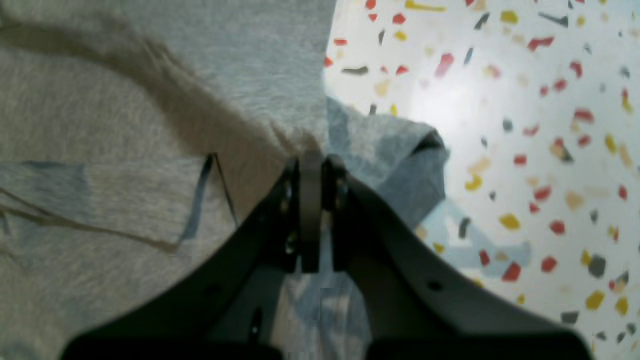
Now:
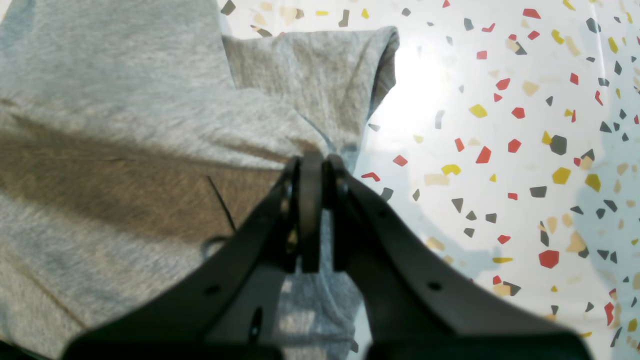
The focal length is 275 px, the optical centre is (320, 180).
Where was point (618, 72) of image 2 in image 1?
out of view
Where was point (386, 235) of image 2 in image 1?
on the gripper
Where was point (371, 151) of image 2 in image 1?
hidden
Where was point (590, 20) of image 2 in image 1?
out of view
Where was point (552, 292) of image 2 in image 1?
out of view
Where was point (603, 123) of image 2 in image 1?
out of view
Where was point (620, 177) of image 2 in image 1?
out of view
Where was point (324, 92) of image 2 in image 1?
hidden
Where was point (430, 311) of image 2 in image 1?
on the gripper
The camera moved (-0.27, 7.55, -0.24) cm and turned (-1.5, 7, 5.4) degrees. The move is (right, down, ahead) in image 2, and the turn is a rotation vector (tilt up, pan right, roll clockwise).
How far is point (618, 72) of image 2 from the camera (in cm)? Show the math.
Same point in image 1: out of view, so can't triangulate
Depth by eye ~ 20.9 cm
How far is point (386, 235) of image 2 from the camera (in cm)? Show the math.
Same point in image 1: it moves with the camera, so can't triangulate
Depth by eye ~ 7.2 cm
